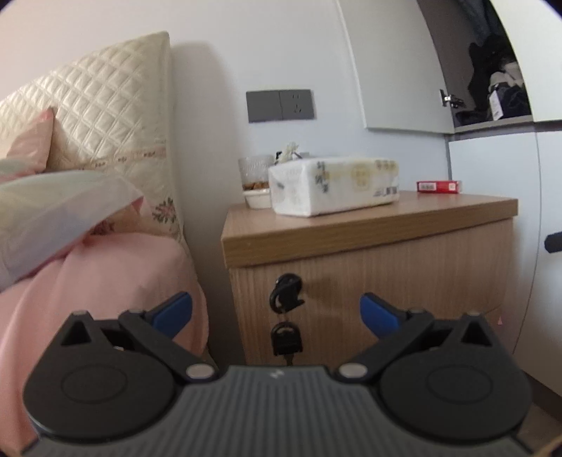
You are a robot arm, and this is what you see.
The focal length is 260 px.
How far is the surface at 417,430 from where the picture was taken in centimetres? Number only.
3.6
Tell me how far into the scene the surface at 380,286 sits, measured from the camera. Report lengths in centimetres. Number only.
22.8
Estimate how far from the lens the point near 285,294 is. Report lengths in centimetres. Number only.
19.2
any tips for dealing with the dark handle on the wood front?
grip it firmly and pull straight, slowly
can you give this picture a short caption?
gripper facing a bedroom cabinet
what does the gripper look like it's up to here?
it seems to be lining up with the dark handle on the wooden front, maybe to open it.
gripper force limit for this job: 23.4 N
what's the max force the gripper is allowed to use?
the gripper force is limited to 23.4 N.
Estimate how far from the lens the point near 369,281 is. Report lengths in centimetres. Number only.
22.5
